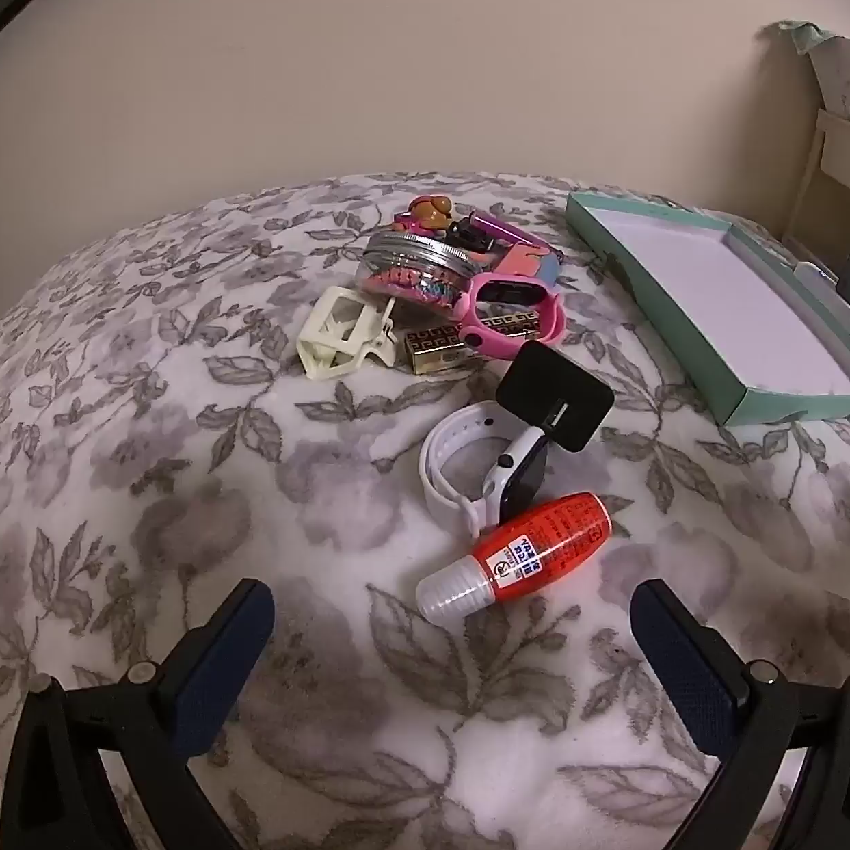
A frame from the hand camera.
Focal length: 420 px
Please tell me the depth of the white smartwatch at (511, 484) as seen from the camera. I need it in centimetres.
14.7 cm
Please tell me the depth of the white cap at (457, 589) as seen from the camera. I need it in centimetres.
13.5 cm
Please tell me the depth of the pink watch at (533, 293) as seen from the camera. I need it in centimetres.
21.8 cm
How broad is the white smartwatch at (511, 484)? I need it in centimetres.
5.1 cm
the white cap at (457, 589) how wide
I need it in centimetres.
1.8 cm
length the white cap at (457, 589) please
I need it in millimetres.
25 mm
